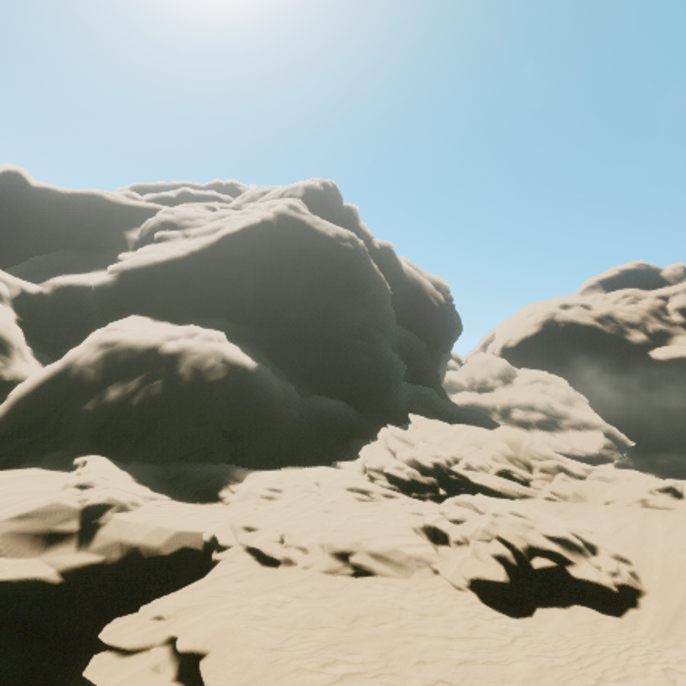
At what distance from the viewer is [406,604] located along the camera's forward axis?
37.2ft

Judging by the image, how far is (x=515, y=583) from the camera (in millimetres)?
12941

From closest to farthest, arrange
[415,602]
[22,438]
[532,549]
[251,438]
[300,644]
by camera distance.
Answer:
[300,644], [415,602], [532,549], [22,438], [251,438]

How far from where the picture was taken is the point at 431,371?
60286 mm

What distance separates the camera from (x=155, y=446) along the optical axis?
2407cm

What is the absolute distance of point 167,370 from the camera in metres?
25.5

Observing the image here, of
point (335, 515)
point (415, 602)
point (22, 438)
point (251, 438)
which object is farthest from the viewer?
point (251, 438)

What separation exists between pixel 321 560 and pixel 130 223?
4406 centimetres

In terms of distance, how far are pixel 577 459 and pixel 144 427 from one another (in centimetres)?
6902

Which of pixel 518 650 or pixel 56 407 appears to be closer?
pixel 518 650

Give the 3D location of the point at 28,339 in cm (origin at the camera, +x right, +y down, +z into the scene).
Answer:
(-1867, -45, 3230)

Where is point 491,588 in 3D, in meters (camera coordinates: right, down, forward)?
(3.81, 6.09, 12.85)

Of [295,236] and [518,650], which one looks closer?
[518,650]

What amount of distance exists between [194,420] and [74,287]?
663 inches

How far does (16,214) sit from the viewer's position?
47.6 m

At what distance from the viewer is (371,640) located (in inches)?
357

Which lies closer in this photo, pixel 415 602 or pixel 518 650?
pixel 518 650

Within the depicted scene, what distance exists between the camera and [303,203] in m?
50.8

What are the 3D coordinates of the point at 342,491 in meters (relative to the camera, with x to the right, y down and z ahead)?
(0.10, 5.43, 19.28)

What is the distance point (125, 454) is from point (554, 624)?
738 inches

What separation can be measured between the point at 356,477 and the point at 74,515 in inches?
379

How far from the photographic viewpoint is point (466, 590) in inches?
495

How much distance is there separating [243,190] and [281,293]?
101 feet
